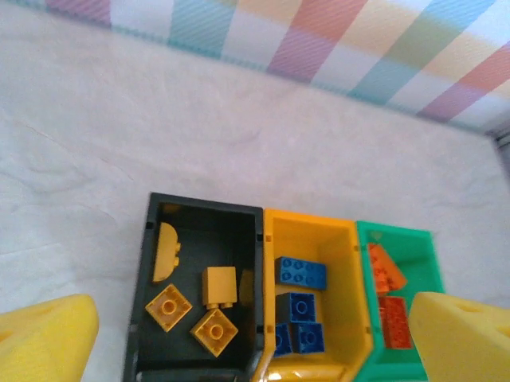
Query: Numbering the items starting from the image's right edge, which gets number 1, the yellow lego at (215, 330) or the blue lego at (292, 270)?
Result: the blue lego
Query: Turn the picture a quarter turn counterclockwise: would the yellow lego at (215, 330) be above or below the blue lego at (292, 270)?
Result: below
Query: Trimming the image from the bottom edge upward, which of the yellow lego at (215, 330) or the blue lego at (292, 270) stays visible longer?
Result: the blue lego
